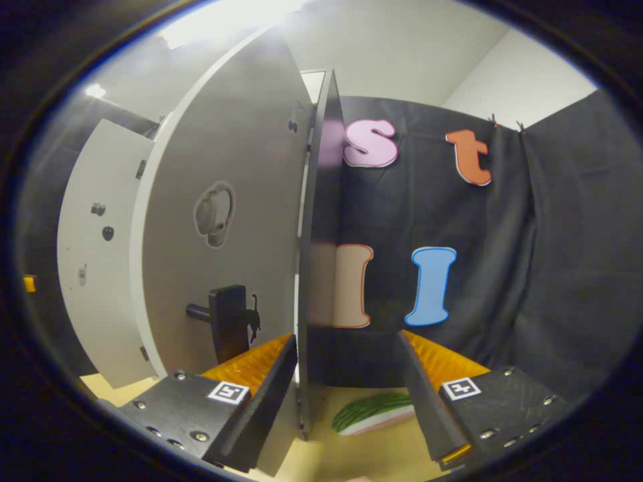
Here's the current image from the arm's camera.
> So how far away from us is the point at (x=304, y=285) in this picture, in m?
0.321
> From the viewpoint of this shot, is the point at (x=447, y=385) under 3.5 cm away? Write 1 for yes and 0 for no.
0
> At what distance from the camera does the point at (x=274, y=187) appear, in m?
0.254
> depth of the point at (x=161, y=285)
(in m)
0.103
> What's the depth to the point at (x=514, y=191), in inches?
22.6
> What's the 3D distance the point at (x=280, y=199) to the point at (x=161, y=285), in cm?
19.9
